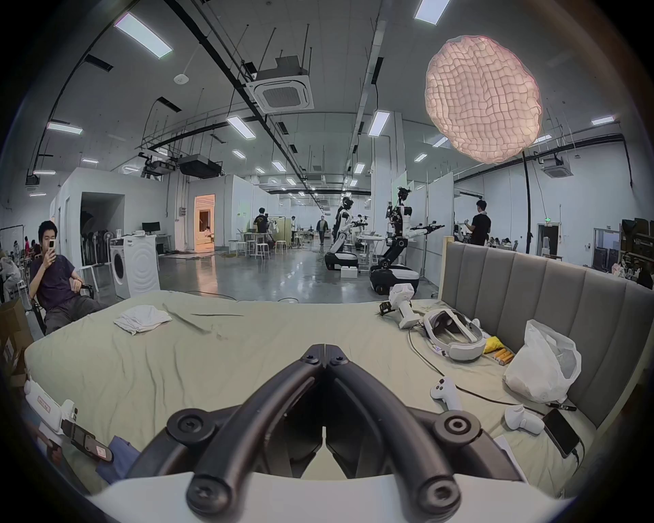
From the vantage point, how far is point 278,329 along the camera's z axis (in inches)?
28.43

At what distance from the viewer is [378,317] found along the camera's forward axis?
85.4cm

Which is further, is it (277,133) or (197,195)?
(197,195)

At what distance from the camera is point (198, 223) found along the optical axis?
644.6 centimetres

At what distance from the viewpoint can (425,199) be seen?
3.148m

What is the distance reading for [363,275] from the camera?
3689 millimetres

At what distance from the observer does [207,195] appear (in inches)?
240.98

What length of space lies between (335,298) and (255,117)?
14.265ft

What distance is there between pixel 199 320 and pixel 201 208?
24.468 ft

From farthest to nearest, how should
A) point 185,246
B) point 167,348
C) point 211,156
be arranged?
point 185,246 → point 211,156 → point 167,348

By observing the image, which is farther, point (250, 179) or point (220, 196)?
point (250, 179)

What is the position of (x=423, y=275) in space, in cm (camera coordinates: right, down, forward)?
(179.9, 25.7, 332.6)

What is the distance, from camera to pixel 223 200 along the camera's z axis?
6.253 meters

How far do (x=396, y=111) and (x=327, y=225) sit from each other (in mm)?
4562

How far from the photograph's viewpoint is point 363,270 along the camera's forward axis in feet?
12.608

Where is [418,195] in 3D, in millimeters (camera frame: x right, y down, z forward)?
(1835, -1327, 3477)

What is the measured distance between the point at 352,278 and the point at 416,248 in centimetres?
146.3

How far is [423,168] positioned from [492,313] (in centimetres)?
718.0

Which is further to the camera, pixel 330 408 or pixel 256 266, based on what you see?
pixel 256 266

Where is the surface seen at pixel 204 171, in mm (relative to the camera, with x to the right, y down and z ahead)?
(-4373, -3236, 5509)

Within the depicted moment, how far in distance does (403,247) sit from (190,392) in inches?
107.51

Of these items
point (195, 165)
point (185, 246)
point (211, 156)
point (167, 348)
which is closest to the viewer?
point (167, 348)

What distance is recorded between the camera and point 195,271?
3640mm
